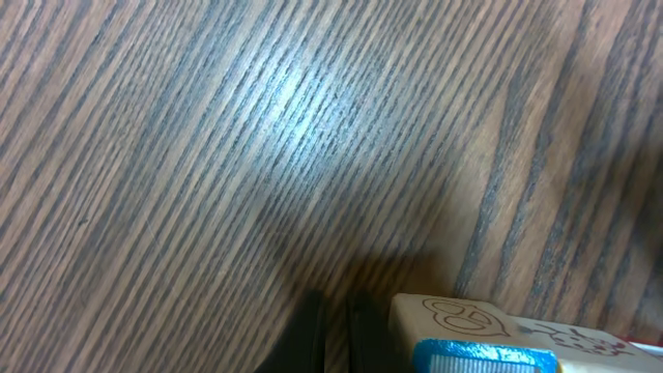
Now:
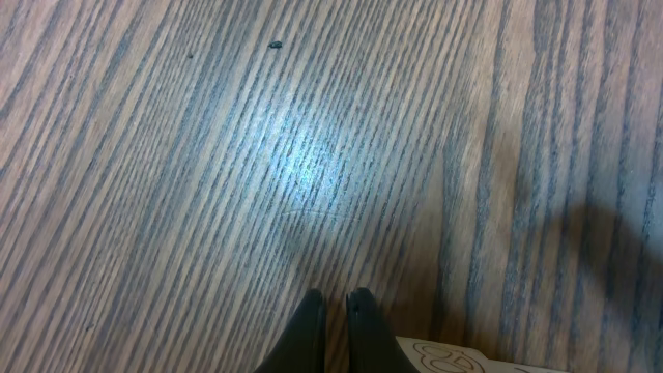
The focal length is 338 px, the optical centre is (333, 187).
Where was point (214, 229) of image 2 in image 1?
[235, 135]
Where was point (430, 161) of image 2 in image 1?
[492, 95]
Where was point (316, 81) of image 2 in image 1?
out of view
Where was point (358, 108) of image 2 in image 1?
[421, 20]
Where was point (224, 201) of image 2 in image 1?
[249, 104]
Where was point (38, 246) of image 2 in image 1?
[29, 123]
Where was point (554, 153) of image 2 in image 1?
[633, 109]
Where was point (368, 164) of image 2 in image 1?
[419, 91]
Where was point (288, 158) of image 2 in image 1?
[330, 65]
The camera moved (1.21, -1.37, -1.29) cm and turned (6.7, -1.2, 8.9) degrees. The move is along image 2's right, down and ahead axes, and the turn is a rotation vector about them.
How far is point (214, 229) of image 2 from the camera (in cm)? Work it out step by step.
Match in image 1: (235, 135)
Lens distortion: small
Corrected for the turn = (235, 135) rotated by (-6.7, 1.2, -8.9) degrees = (240, 190)
Parallax in y = 190 - 229 = -39 px
Pixels from centre = 190 - 187 = 3 px
Depth = (focal length * move down - pixels from centre * move ahead) / parallax = (338 * (-1.37) - 3 * (-1.29)) / (-39) = (-463.06 - (-3.87)) / (-39) = -459.19 / (-39) = 11.8 cm
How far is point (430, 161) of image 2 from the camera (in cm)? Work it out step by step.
Match in image 1: (492, 95)
Lens distortion: small
Corrected for the turn = (492, 95) rotated by (-6.7, 1.2, -8.9) degrees = (483, 112)
Parallax in x = 483 - 430 = 53 px
Pixels from centre = 483 - 333 = 150 px
Depth = (focal length * move right - pixels from centre * move ahead) / parallax = (338 * 1.21 - 150 * (-1.29)) / 53 = (408.98 - (-193.5)) / 53 = 602.48 / 53 = 11.4 cm
